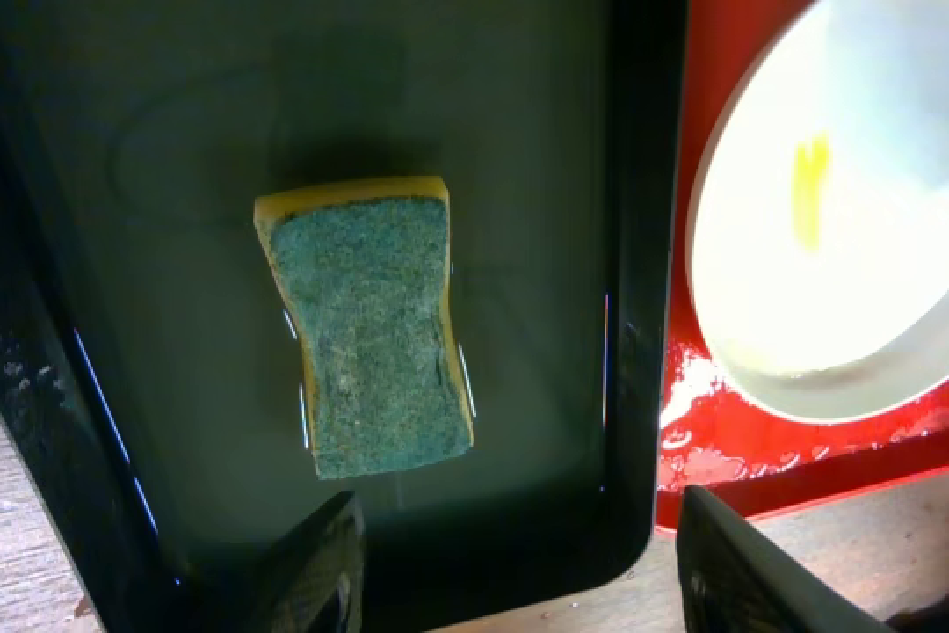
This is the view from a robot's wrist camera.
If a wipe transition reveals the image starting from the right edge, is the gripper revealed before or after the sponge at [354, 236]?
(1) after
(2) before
(2)

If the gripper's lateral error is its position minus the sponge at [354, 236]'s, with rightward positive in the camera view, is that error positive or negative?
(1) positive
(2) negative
(1)

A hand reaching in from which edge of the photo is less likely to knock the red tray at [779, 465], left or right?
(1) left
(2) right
(1)

